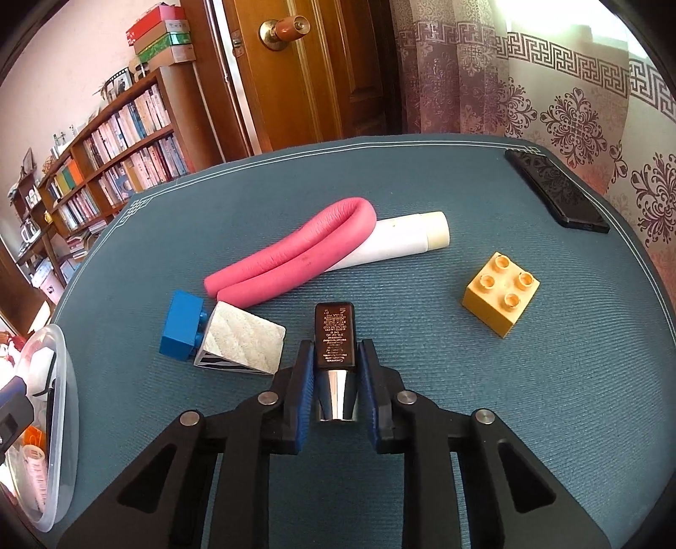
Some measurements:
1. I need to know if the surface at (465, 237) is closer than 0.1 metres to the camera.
No
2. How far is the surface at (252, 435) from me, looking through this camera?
0.060 metres
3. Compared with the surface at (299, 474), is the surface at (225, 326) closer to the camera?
No
